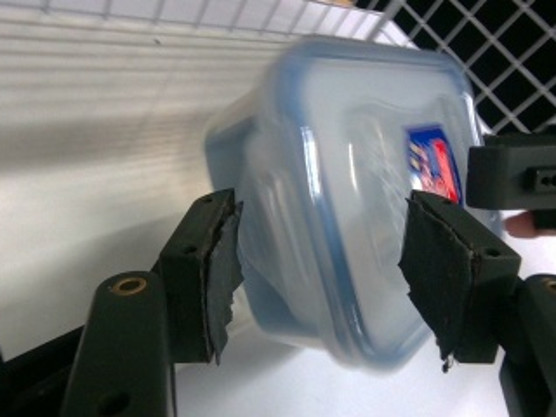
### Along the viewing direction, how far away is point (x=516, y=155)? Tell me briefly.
In camera coordinates, point (x=516, y=155) has a depth of 13.2 cm.

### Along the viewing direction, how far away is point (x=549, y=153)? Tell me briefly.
In camera coordinates, point (x=549, y=153) has a depth of 13.3 cm.

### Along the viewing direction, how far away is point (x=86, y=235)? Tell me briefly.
In camera coordinates, point (x=86, y=235) has a depth of 11.9 cm.

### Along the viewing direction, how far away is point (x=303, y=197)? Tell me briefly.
In camera coordinates, point (x=303, y=197) has a depth of 8.4 cm.

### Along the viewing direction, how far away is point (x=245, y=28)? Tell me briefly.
In camera coordinates, point (x=245, y=28) has a depth of 24.3 cm.

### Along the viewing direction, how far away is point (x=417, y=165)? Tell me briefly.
In camera coordinates, point (x=417, y=165) has a depth of 11.7 cm.

